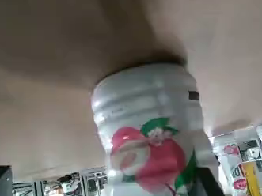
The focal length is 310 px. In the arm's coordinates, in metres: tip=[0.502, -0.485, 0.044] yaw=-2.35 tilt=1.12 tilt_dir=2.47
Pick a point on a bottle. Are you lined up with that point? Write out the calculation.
Bottle: at (151, 154)
Spot straight below the gripper: (87, 78)
Gap right in the picture ≈ 0.025 m
Gap up in the picture ≈ 0.006 m (measured parallel to the ground, though from here the point appears below the landing spot)
Picture right, in the arm's axes = (cos(yaw), sin(yaw)) = (cos(-2.35), sin(-2.35)) = (-0.703, -0.711)
Picture up, in the arm's axes = (-sin(yaw), cos(yaw)) = (0.711, -0.703)
Move = gap right × picture right + gap up × picture up = 0.025 × (-0.703, -0.711) + 0.006 × (0.711, -0.703) = (-0.013, -0.022) m
Target = tip + move = (0.502, -0.485) + (-0.013, -0.022) = (0.489, -0.507) m
Distance to move = √((-0.013)² + (-0.022)²) = 0.026 m
Lined up (within 0.02 m)? 0.026 ≥ 0.02, so no
